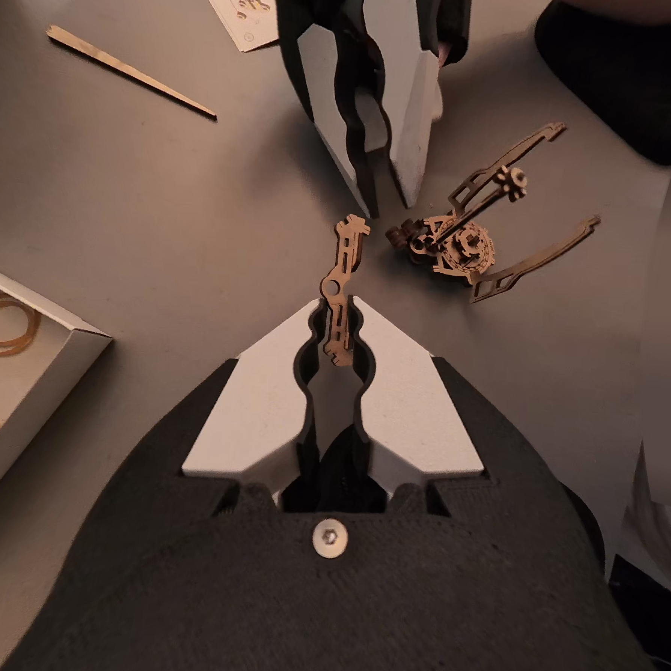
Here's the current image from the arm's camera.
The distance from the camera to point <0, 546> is 14 centimeters.
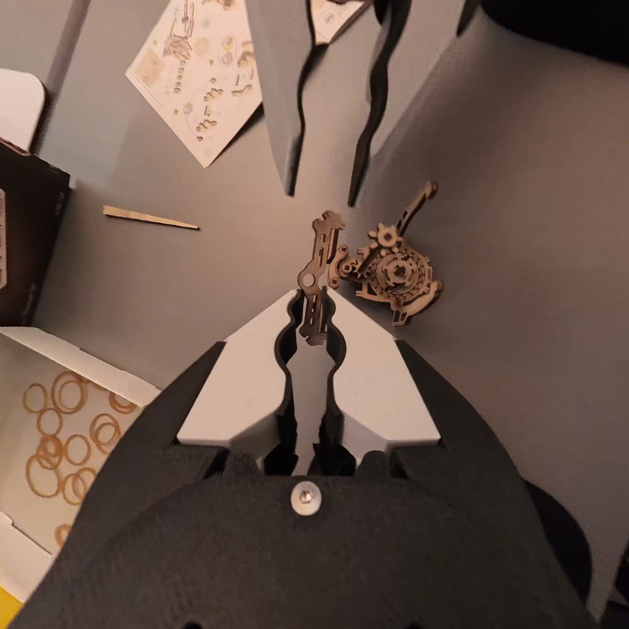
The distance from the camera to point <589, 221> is 18 centimeters.
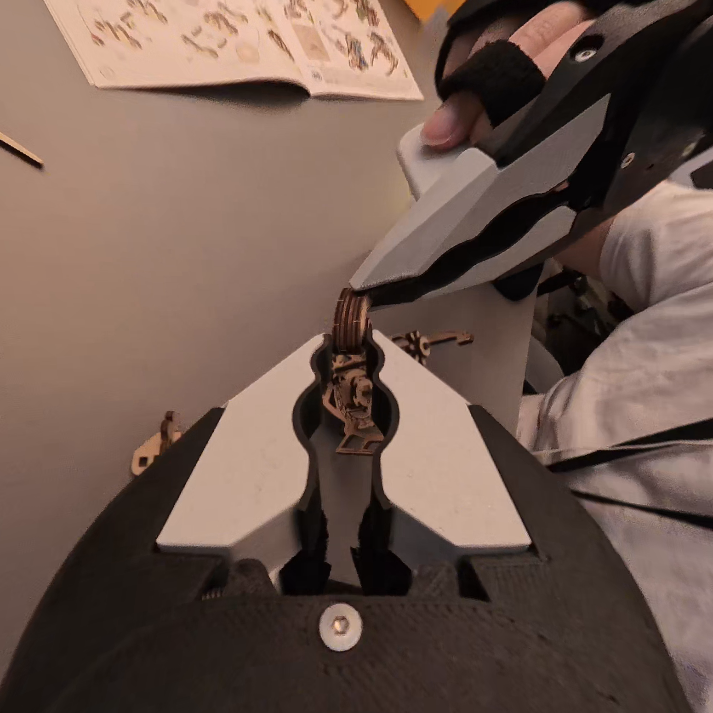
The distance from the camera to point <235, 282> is 21 centimeters.
